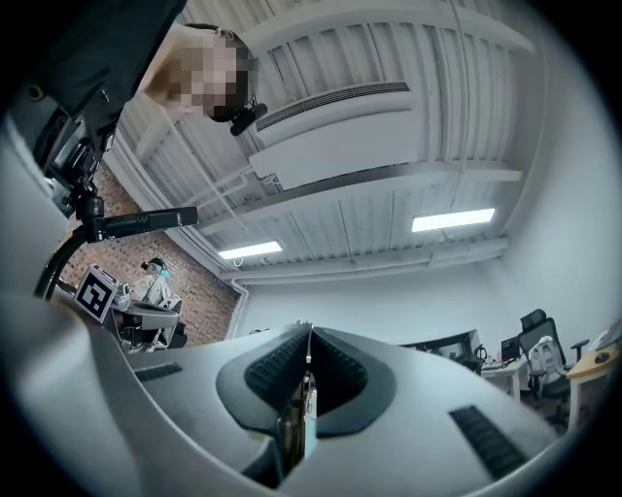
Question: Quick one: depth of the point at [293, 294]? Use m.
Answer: It's 2.896 m away.

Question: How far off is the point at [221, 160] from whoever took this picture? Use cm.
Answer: Estimated at 145.8 cm.

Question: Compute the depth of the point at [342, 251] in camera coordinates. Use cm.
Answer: About 256.5 cm.

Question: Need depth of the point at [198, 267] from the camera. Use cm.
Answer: Close to 245.3 cm.

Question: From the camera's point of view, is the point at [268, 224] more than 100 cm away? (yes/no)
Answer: yes

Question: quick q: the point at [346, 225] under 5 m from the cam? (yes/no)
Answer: yes

